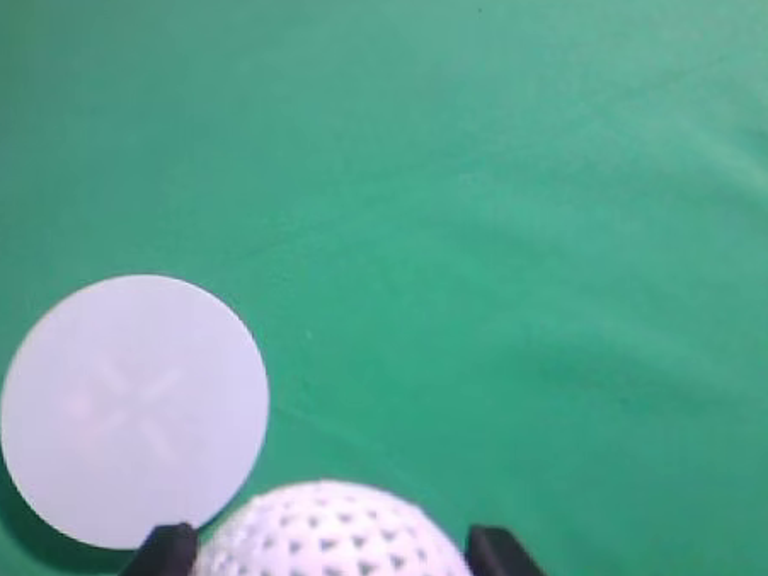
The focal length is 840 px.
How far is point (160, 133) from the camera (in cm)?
39.6
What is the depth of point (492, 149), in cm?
35.0
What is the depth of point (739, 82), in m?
0.33
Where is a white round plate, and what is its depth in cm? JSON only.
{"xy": [135, 401], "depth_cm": 36.1}
